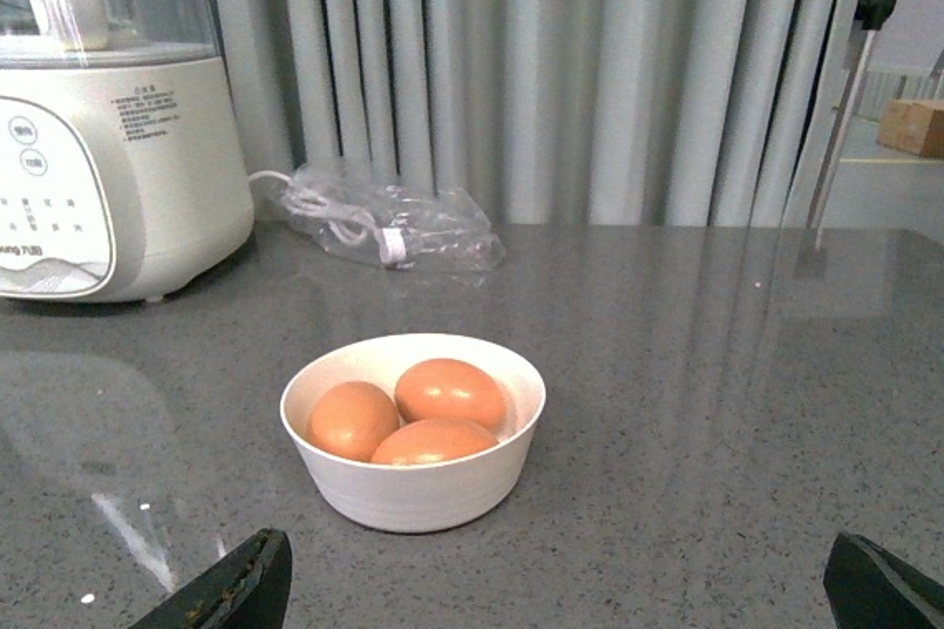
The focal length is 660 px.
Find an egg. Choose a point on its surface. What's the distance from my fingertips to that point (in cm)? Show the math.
Where the fingertips would meet: pixel (545, 551), depth ≈ 10.0 cm
Egg: pixel (450, 390), depth ≈ 31.9 cm
Forward = object depth − fingertip depth = 31.9 − 10.0 = 21.9 cm
Right of the fingertips ≈ -2.9 cm
Down from the fingertips ≈ -2.8 cm
Distance = √(forward² + right² + down²) = √(21.9² + (-2.9)² + (-2.8)²) = 22.3 cm
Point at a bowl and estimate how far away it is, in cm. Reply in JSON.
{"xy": [415, 488], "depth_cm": 25.9}
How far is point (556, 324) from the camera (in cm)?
48.0
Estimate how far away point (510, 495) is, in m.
0.31
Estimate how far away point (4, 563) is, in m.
0.27
